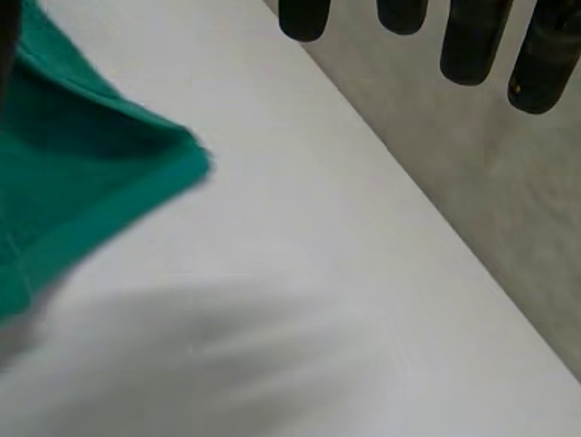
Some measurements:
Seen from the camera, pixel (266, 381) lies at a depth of 11.2 inches.
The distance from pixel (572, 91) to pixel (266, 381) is 17.1 inches.
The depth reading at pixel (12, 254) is 9.6 inches.
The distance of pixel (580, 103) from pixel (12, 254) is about 19.9 inches.
